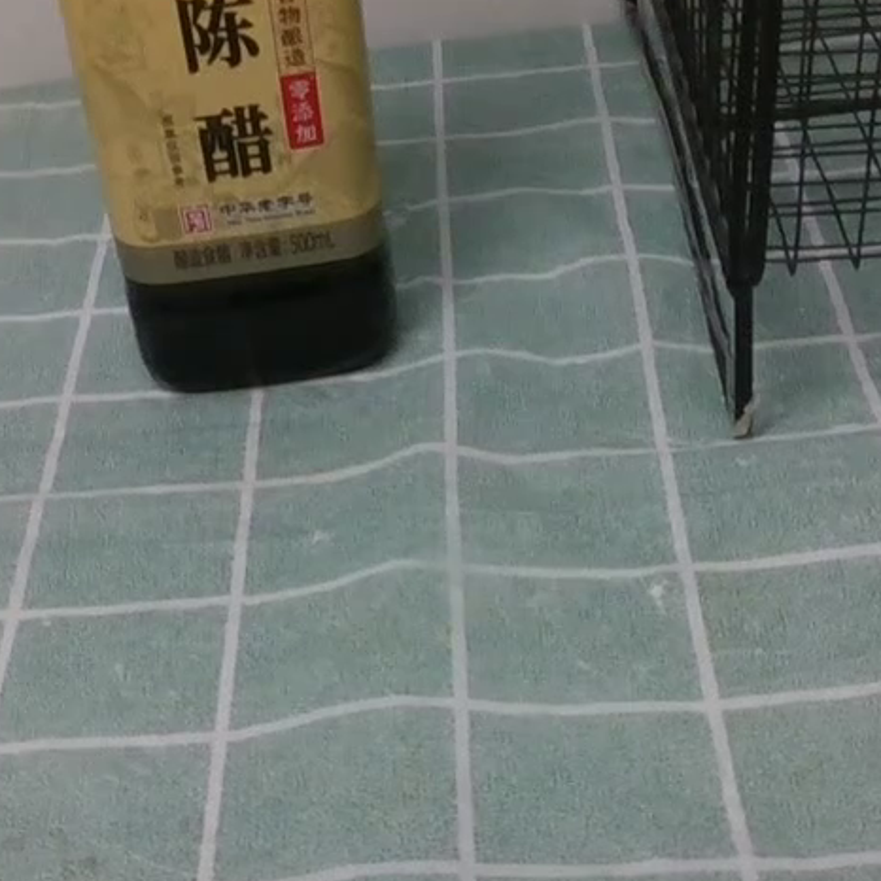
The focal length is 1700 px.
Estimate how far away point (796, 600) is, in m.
0.331
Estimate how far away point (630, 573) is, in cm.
34.1
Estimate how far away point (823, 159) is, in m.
0.462
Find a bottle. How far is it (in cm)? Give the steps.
Pixel: (210, 8)
Edges: (100, 162), (372, 130)
Size in the image = √((372 − 100)² + (162 − 130)²) = 274 px
Actual size ≈ 5.8 cm
Distance from the camera = focal length × actual size ÷ size in the image = 1700 × 5.8 ÷ 274 = 36.0 cm
